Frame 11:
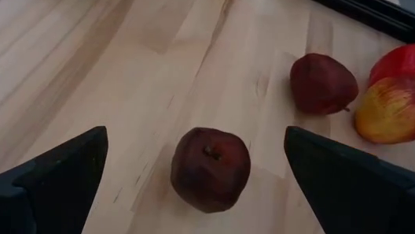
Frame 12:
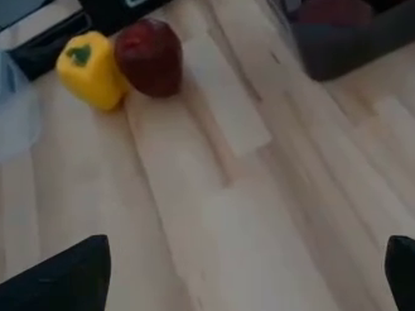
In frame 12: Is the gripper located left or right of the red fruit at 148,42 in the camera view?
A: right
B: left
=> A
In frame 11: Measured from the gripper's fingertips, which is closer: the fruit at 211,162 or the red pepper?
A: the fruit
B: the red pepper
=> A
